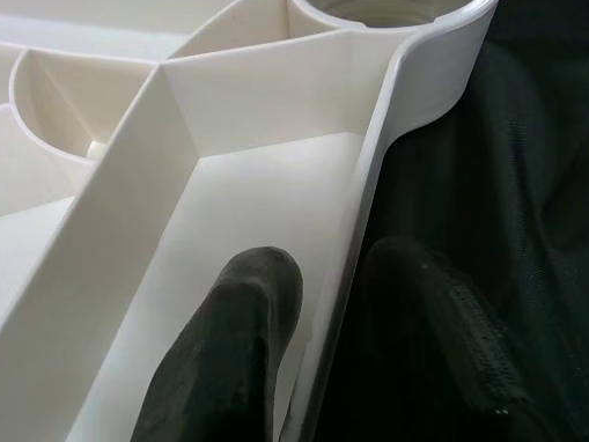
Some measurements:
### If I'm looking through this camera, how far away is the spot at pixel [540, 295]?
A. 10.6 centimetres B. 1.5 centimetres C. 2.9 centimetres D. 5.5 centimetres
A

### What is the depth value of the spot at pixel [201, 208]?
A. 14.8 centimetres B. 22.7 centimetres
A

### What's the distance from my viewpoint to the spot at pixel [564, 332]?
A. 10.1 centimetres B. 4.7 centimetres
A

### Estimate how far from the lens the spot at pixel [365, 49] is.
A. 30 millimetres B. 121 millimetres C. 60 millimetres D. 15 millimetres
B

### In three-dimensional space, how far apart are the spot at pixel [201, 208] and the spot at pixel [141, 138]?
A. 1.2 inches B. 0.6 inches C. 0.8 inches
A

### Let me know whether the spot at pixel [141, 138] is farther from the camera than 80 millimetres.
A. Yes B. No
A

